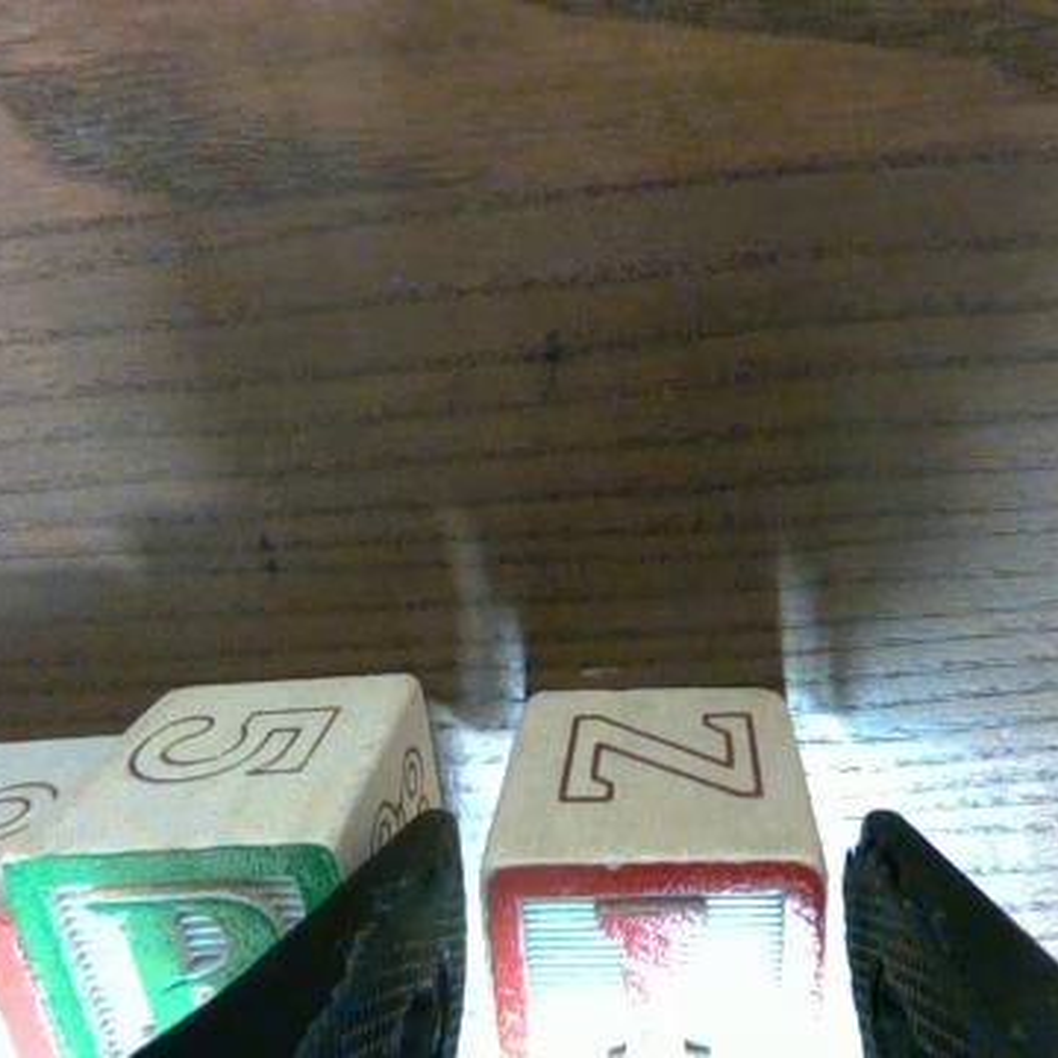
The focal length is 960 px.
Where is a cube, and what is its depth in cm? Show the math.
Position in the image: (656, 850)
Endpoints: (483, 874), (824, 874)
Size in the image = 824 - 483 = 341 px
True size ≈ 2.8 cm
Depth = focal length × true size / size in the image = 960 × 2.8 / 341 = 7.9 cm
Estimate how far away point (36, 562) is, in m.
0.10
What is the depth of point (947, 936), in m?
0.07
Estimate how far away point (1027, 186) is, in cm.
9.0
